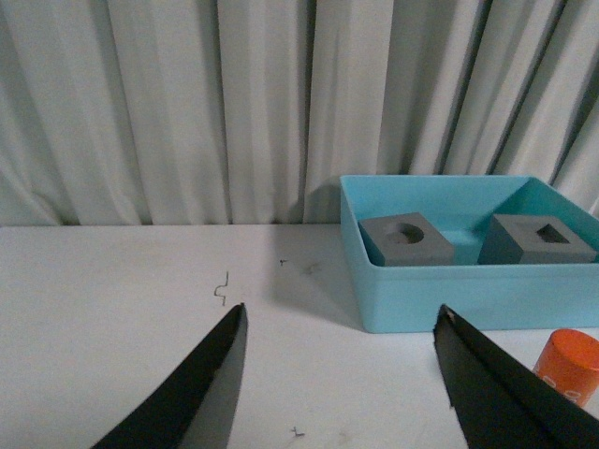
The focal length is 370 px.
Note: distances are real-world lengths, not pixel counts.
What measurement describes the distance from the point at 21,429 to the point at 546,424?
16.69 inches

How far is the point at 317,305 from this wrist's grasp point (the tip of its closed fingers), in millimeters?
381

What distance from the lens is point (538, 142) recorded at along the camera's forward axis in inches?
22.82

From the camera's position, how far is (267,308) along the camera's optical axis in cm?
46.8

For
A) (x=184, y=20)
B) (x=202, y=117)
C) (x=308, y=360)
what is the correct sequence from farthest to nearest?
(x=202, y=117)
(x=184, y=20)
(x=308, y=360)

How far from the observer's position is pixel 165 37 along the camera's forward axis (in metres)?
0.458

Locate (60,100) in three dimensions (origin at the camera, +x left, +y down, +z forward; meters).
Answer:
(0.317, -0.172, 0.491)

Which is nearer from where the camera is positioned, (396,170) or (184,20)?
(184,20)

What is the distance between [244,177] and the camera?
58.1 centimetres

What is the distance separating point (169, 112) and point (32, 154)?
23.0 cm

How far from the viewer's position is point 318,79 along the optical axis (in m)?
0.493

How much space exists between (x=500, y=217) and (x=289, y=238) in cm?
30.7

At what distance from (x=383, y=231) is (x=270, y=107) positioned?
0.764ft

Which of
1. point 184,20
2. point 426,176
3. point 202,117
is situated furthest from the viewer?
point 426,176

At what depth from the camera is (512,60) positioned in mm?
499

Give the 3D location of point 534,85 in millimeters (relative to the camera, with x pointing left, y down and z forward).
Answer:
(-339, -208, 534)

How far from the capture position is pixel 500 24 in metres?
0.476

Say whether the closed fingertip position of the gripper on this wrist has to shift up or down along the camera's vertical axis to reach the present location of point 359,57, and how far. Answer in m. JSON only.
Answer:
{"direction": "up", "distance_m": 0.243}

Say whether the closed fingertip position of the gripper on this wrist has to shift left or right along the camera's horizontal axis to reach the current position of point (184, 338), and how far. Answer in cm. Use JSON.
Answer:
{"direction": "left", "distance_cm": 14.0}

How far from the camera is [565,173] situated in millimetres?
614

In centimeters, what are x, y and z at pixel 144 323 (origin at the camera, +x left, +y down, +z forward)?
(18.5, 11.2, 44.5)

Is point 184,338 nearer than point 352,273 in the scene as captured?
Yes

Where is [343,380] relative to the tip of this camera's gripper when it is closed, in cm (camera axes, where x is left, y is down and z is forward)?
(-3.6, 13.3, 27.9)

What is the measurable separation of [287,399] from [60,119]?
1.534 ft

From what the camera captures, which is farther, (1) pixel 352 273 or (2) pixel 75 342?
(1) pixel 352 273

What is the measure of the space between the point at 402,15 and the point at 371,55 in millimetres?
64

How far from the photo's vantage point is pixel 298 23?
0.466 meters
